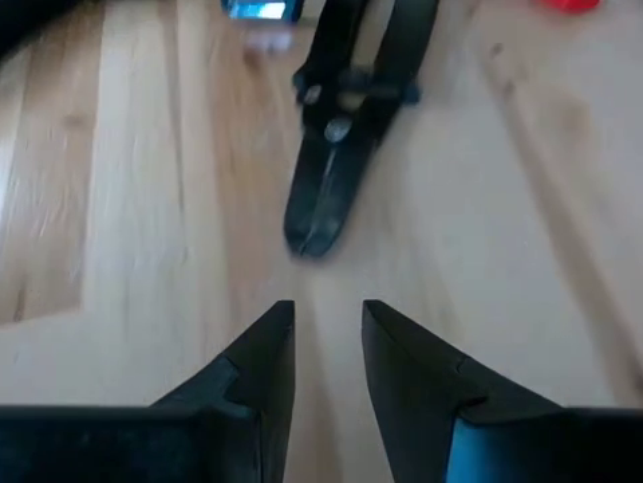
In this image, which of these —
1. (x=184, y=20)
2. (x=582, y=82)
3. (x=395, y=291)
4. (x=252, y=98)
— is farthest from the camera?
(x=184, y=20)

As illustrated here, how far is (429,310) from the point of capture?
0.452ft

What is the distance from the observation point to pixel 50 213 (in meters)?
0.180

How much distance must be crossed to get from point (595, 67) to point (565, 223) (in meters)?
0.067

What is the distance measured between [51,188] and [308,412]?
5.89 inches

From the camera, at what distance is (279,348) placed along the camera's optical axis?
7.6 centimetres

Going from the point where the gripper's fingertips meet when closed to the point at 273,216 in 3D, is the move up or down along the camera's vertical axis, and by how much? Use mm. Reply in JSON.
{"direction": "up", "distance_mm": 29}

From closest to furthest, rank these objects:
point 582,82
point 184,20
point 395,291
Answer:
point 395,291 → point 582,82 → point 184,20

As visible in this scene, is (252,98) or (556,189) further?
(252,98)

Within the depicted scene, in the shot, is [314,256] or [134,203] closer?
[314,256]

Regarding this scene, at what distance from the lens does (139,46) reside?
217 millimetres

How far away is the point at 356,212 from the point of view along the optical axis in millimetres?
156

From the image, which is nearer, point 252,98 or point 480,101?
point 480,101

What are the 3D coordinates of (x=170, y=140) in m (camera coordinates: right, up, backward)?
(-0.066, 0.044, -0.186)

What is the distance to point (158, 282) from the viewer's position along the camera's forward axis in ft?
0.516

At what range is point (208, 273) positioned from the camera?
0.156 m

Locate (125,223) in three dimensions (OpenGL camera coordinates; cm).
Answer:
(-8.0, 0.7, -17.1)

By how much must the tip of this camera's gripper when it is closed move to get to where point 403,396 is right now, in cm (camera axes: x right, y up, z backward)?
(1.1, -0.8, 3.2)

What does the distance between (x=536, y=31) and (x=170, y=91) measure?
0.158 metres

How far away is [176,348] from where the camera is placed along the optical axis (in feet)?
0.477

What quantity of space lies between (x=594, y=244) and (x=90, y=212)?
0.609 feet

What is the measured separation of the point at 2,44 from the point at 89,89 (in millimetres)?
70

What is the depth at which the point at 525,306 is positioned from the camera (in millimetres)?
134

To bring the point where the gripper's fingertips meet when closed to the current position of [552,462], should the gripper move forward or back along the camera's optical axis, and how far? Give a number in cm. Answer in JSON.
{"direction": "back", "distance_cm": 6.8}

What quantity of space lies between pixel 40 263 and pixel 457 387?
0.171 m

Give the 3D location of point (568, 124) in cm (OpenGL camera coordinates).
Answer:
(8.7, 4.1, -15.8)

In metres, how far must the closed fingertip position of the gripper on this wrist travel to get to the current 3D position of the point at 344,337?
0.031
